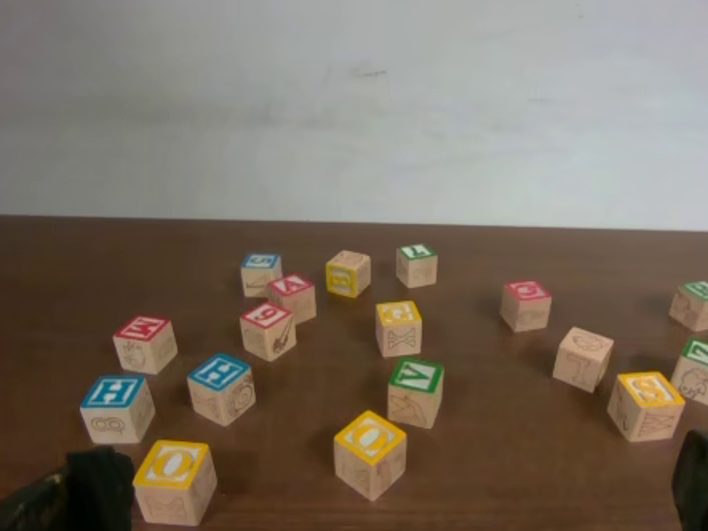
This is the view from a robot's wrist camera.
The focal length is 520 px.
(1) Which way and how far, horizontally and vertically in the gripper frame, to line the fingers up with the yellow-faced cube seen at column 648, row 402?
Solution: 0.163 m to the right; 0.133 m down.
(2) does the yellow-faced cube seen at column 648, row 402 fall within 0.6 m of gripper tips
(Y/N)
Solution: Y.
